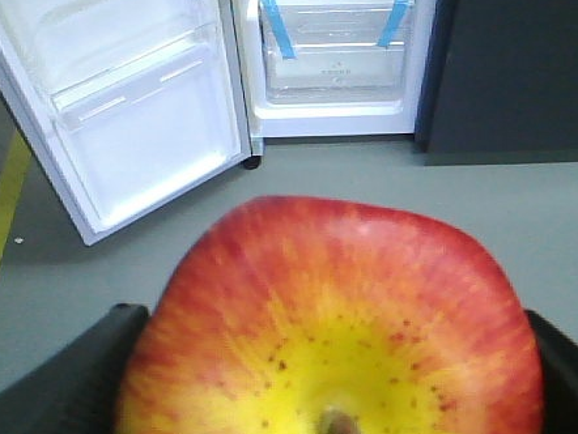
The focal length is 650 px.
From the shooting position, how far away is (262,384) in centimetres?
9.5

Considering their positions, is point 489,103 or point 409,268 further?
point 489,103

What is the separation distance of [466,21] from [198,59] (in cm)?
46.4

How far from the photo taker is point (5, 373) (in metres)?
1.199

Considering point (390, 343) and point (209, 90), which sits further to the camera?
point (209, 90)

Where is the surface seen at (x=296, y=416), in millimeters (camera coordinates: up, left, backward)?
(-29, -1, -95)

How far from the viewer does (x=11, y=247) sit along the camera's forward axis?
135.0cm

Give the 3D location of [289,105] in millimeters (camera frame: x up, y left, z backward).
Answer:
(248, -1, -1418)

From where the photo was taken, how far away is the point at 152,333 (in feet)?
0.335

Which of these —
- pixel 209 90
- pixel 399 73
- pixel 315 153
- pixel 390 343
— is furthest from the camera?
pixel 315 153

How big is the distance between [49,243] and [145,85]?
48.5 centimetres

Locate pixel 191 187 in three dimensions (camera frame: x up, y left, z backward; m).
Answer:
(0.060, 0.199, -1.333)

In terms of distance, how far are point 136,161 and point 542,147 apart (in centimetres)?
85.3

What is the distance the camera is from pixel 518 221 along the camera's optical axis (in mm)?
1329

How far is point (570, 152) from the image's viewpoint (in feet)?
4.689

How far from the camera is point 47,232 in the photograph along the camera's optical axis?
1368 millimetres

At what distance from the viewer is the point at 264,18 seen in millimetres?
1227

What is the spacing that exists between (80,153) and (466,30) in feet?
2.279

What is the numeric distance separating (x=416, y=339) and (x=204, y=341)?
0.104ft

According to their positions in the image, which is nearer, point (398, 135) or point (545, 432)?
point (545, 432)

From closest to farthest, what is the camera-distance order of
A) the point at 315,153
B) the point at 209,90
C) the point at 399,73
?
1. the point at 209,90
2. the point at 399,73
3. the point at 315,153

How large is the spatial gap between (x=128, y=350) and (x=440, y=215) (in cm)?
129.5

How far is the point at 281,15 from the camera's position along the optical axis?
122.3 centimetres
